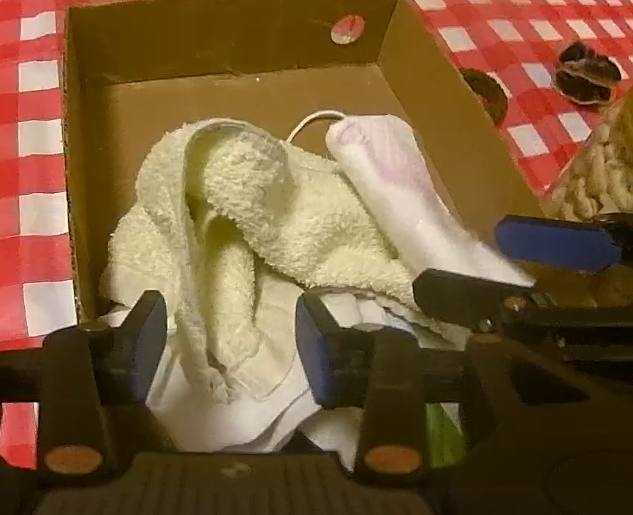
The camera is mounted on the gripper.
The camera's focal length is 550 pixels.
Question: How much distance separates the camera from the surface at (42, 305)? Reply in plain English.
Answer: The surface at (42, 305) sits 0.238 m from the camera.

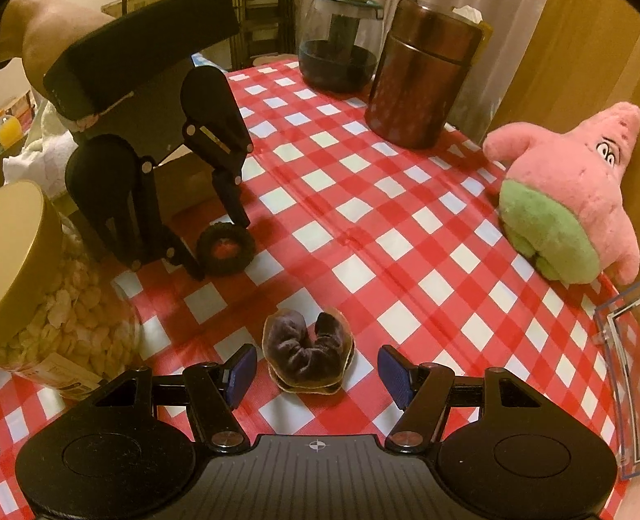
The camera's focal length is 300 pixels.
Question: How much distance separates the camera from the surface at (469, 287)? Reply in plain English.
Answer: The surface at (469, 287) sits 0.258 m from the camera.

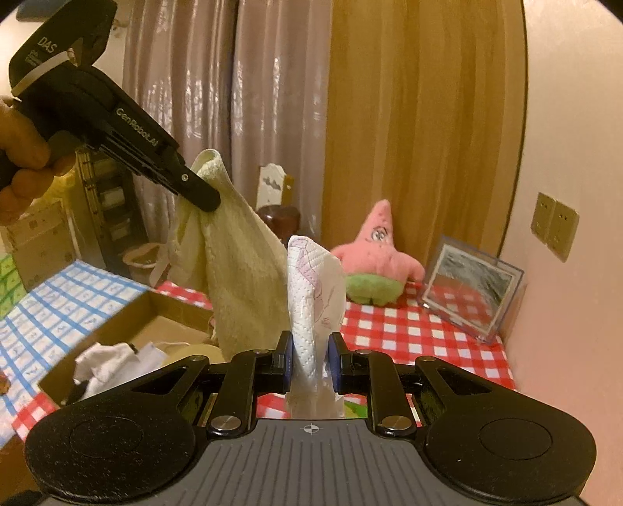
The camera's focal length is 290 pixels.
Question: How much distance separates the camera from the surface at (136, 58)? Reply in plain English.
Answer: The surface at (136, 58) sits 1.474 m from the camera.

